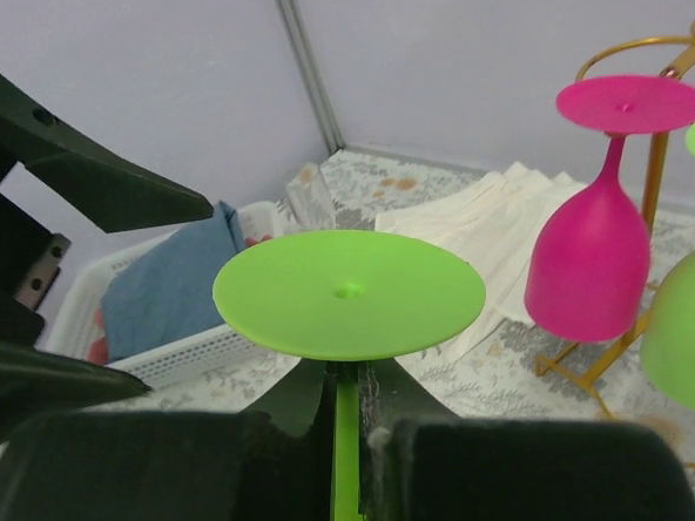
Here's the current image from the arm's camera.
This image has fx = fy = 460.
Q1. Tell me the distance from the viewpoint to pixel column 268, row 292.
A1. about 4.9 in

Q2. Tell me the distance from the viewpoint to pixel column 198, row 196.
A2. about 8.4 in

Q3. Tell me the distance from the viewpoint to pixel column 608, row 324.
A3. about 12.6 in

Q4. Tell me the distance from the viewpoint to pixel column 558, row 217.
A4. about 12.5 in

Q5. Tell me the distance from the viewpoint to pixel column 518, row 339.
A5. about 21.8 in

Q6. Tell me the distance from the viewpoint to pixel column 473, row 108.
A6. about 30.5 in

